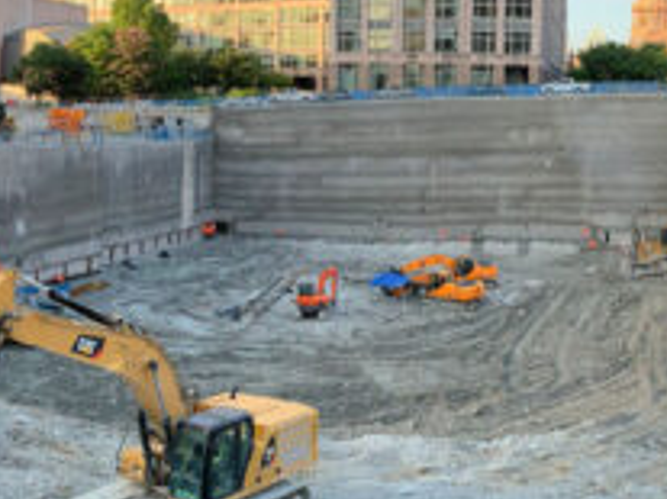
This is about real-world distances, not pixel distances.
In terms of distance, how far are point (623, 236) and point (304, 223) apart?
12.0m

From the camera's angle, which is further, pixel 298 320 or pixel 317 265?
pixel 317 265

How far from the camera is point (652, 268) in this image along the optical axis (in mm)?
40077

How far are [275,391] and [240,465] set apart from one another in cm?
1116

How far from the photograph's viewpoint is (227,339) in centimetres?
3275

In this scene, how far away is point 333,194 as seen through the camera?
50.9 m

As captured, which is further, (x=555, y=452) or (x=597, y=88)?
(x=597, y=88)

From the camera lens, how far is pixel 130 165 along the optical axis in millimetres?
45942

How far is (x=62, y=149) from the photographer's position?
1629 inches

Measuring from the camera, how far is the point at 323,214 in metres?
51.0

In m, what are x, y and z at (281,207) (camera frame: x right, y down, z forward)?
(-1.83, -1.56, 51.85)

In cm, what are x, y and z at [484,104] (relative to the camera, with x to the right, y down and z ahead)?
(556, -524, 4913)

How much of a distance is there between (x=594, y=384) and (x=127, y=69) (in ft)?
161

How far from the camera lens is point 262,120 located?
52.5 metres

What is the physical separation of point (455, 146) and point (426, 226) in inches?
122

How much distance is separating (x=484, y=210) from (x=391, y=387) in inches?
869

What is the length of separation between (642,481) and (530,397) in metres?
6.75

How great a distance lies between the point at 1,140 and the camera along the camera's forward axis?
4050 centimetres

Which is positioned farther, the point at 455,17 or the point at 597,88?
the point at 455,17

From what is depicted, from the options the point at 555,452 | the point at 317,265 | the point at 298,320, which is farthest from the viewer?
the point at 317,265

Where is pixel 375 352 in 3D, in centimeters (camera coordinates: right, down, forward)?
(101, 236, 3113)

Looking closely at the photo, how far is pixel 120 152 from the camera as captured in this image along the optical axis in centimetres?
4519

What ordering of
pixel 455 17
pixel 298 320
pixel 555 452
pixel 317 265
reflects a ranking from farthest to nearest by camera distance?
pixel 455 17 → pixel 317 265 → pixel 298 320 → pixel 555 452
